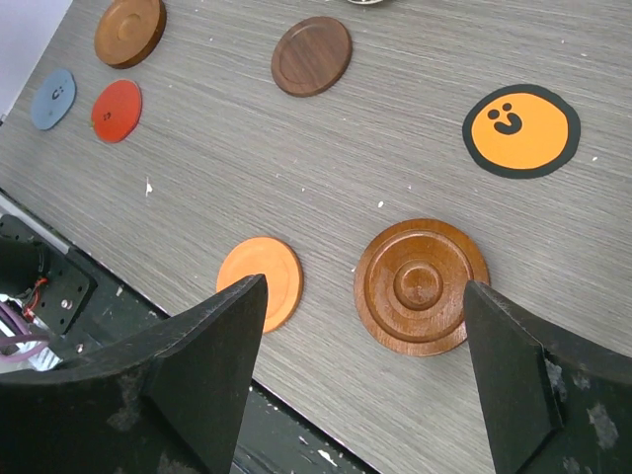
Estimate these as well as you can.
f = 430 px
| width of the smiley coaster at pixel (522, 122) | 9.1cm |
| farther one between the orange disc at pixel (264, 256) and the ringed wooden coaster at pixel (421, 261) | the orange disc |
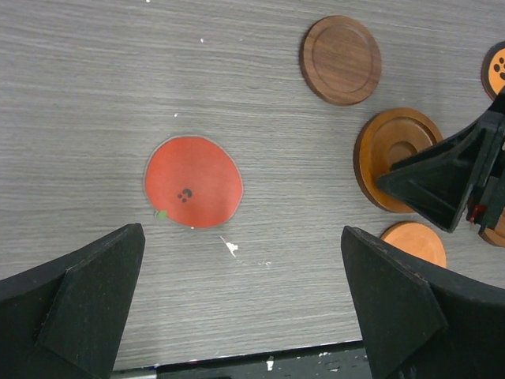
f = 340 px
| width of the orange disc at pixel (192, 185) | 8.7cm |
